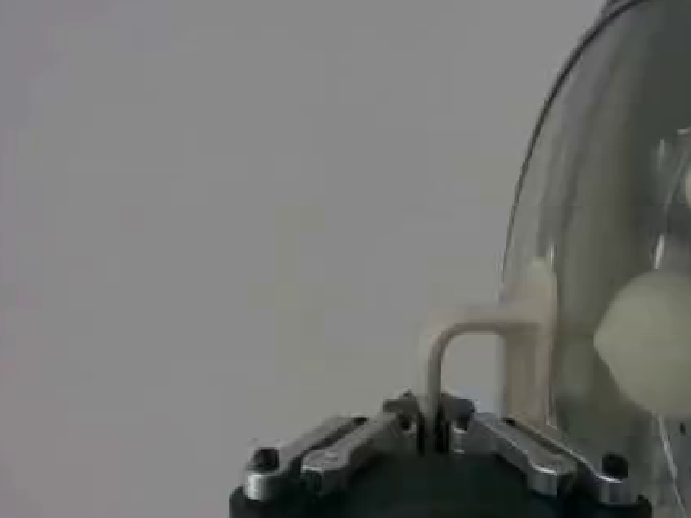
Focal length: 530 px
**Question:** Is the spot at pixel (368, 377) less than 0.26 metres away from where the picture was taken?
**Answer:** no

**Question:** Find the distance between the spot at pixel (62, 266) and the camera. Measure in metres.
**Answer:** ~0.489 metres

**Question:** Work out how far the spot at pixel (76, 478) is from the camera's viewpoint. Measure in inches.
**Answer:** ~20.7 inches

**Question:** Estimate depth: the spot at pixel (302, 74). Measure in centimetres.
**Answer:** ~45.3 centimetres

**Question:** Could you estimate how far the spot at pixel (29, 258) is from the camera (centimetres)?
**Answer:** ~48.9 centimetres

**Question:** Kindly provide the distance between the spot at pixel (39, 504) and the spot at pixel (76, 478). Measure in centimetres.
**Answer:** ~4.5 centimetres

